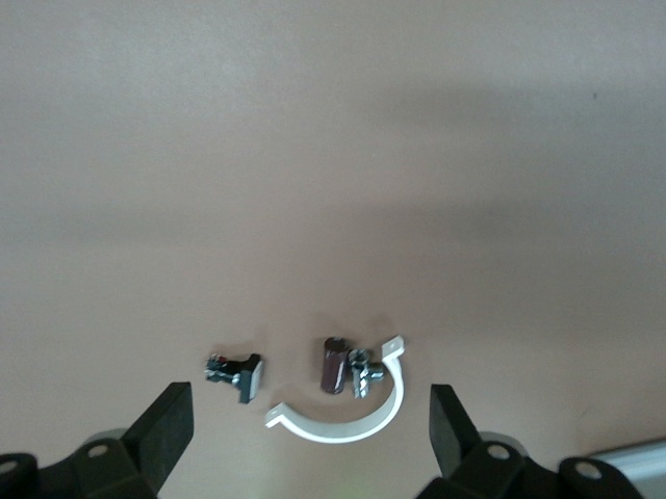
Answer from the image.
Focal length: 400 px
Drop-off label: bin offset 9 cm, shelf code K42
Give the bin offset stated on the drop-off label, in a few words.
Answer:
9 cm
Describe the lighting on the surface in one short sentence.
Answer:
The lighting is soft and fairly dim, with faint shadows on the surface.
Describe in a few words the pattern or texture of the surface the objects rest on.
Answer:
Plain and smooth, without a pattern
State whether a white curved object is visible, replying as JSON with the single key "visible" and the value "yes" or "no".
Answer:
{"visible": "yes"}
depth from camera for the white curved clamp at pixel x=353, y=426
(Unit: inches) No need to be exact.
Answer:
20
